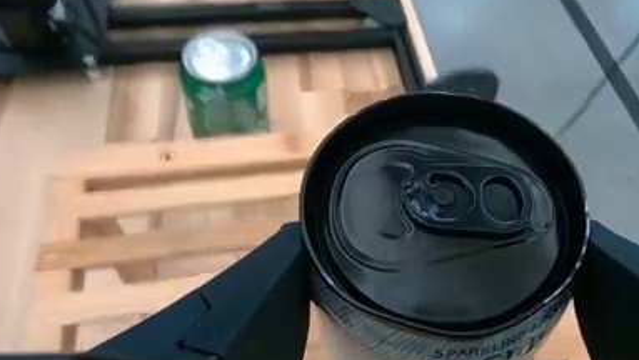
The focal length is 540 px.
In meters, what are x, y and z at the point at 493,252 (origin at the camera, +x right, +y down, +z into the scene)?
(0.030, 0.013, 0.091)

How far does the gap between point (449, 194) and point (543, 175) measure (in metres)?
0.020

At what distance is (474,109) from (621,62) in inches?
81.94

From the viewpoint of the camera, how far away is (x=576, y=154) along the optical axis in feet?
5.217

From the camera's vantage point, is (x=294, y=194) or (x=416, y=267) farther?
(x=294, y=194)

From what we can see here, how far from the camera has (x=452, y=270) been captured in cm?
9.0

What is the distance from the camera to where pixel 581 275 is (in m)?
0.092

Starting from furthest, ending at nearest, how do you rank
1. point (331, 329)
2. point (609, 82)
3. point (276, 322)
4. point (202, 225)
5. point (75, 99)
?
point (609, 82) > point (75, 99) > point (202, 225) > point (331, 329) > point (276, 322)

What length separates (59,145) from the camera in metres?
0.526

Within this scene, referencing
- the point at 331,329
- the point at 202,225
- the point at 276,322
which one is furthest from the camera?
the point at 202,225

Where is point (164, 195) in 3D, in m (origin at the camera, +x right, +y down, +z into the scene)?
(-0.079, 0.008, 0.295)

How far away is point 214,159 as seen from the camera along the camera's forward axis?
1.013 ft

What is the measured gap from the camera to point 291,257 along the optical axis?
89mm

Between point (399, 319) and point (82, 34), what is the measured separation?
1.829 ft

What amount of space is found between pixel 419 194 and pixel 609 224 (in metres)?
1.574

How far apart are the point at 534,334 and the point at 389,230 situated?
30 mm

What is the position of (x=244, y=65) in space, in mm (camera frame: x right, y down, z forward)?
(-56, -87, 419)

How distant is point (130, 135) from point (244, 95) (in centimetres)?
16.4

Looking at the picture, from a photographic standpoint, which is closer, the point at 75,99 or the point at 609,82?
the point at 75,99

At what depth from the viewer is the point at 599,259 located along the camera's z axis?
3.36 inches

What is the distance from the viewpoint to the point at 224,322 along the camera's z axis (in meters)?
0.069

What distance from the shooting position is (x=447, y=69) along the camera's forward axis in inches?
70.47

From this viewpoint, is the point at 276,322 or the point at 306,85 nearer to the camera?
the point at 276,322
